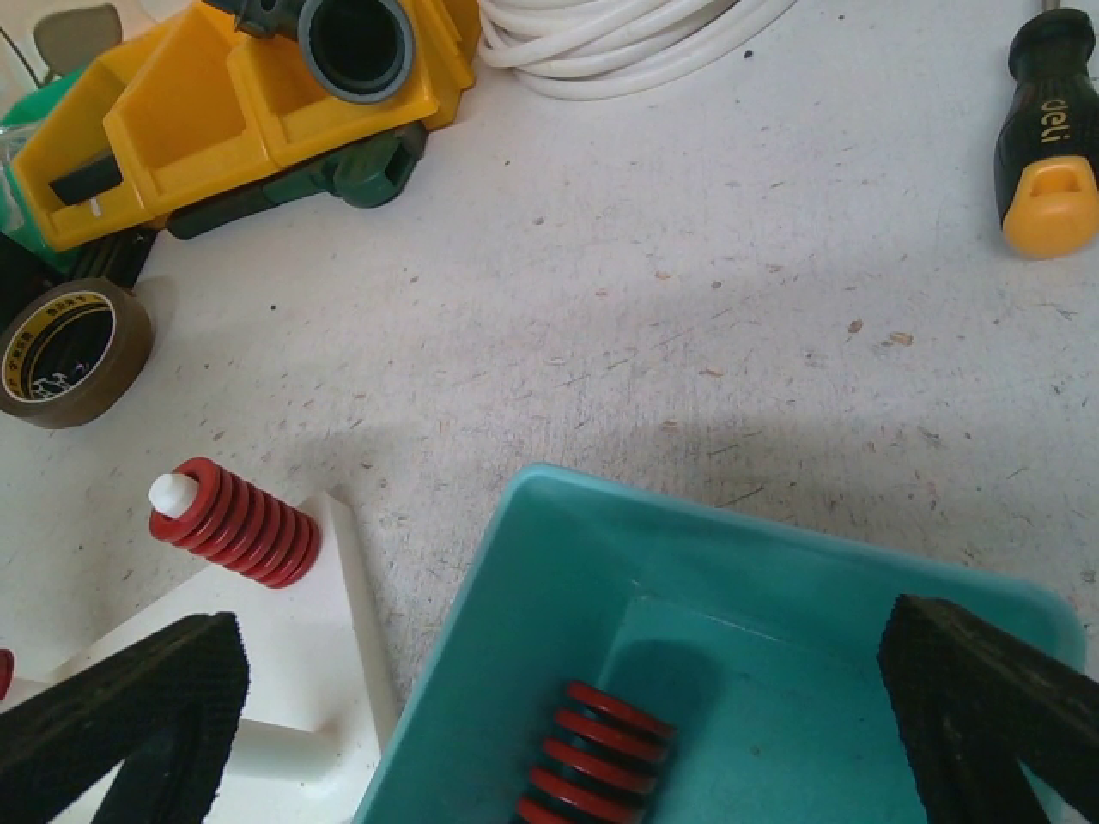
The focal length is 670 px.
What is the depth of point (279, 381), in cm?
34.1
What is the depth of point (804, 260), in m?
0.24
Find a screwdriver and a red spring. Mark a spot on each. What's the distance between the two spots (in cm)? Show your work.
Screwdriver: at (1048, 146), depth ≈ 19.0 cm
Red spring: at (237, 527), depth ≈ 22.2 cm
Offset across the image ≈ 27.3 cm
Depth offset = 22.2 − 19.0 = 3.2 cm
Straight-line distance = √(offset across the image² + depth offset²) = √(27.3² + 3.2²) = 27.5 cm
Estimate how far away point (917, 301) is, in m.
0.21
